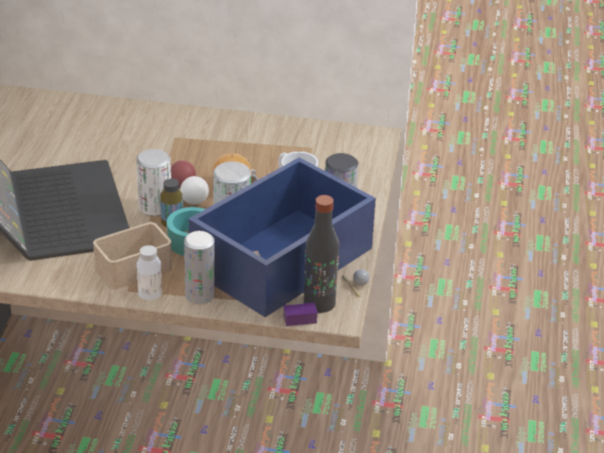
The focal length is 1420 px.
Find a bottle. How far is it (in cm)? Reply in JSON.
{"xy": [149, 274], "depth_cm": 257.7}
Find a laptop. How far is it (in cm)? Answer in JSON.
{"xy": [59, 209], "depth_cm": 281.8}
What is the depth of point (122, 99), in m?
3.195
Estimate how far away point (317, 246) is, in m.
2.516
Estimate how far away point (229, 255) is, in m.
2.576
